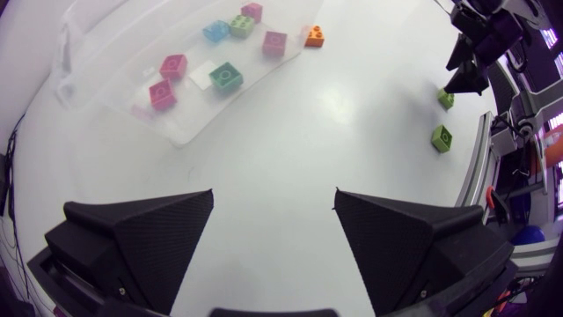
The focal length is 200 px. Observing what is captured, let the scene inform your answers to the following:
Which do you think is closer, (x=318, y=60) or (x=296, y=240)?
(x=296, y=240)

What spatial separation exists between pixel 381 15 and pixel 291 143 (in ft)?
1.286

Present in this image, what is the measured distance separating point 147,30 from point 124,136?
222mm

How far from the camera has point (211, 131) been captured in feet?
0.773

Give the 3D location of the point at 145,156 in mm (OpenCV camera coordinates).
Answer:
(-166, 16, 221)

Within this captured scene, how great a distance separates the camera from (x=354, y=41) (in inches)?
11.80

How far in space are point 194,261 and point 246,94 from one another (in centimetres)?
21.7

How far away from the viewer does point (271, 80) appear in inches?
10.30

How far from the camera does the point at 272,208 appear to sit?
0.694ft

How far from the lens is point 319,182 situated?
8.76 inches

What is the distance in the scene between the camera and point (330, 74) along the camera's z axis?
0.271 meters

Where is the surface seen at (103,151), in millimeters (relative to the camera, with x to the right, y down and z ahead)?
(-255, 11, 219)

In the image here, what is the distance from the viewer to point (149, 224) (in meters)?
0.052

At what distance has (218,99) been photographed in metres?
0.214

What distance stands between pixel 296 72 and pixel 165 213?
0.826 ft

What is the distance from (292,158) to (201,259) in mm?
159

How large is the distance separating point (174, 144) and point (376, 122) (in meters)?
0.269

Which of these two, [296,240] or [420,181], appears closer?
[296,240]

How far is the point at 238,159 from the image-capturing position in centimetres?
22.7

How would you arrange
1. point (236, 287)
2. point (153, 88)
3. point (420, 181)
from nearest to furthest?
point (153, 88) < point (236, 287) < point (420, 181)

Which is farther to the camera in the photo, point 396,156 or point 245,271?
point 396,156

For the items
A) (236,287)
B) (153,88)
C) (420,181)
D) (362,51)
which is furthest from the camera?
(362,51)

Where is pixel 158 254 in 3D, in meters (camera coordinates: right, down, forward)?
(-0.041, 0.040, 0.054)
